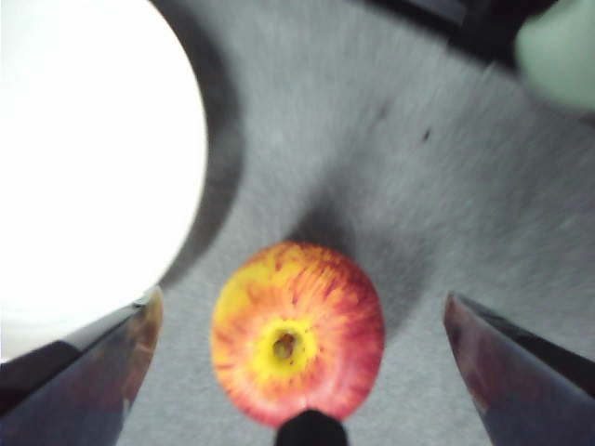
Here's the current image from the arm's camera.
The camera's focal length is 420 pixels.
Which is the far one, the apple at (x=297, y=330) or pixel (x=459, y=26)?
pixel (x=459, y=26)

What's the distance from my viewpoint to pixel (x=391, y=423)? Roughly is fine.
~21 cm

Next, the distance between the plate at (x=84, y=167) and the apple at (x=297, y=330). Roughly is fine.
~15 cm

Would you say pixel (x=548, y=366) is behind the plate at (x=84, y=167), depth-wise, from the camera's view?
no

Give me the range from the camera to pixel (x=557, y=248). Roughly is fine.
~21 cm

